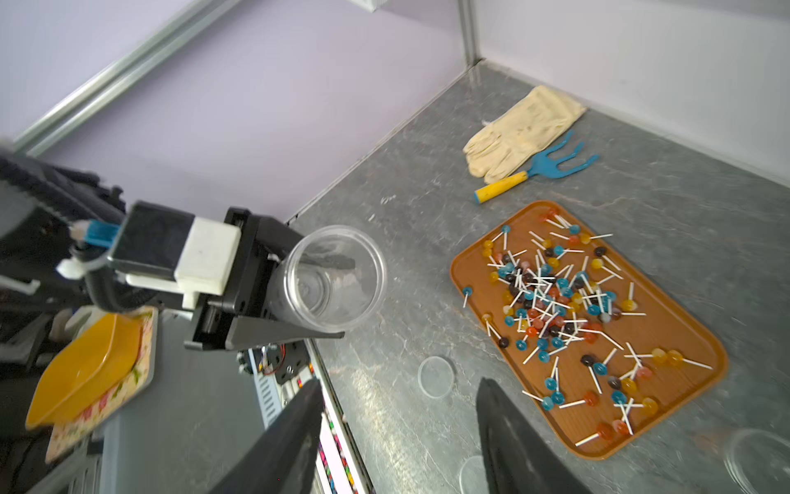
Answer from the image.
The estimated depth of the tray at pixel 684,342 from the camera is 35 centimeters.
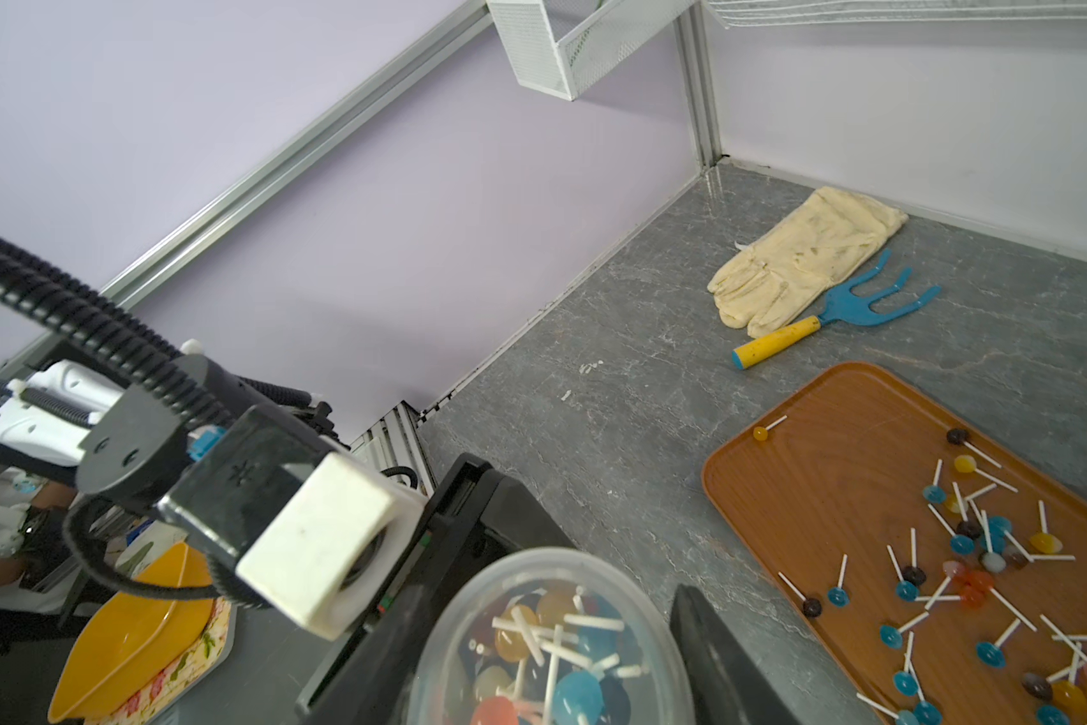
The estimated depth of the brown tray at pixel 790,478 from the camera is 44 centimeters.
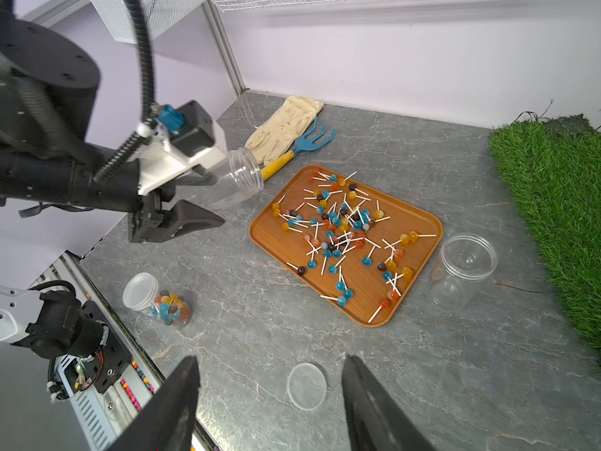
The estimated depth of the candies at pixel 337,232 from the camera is 49 centimeters.
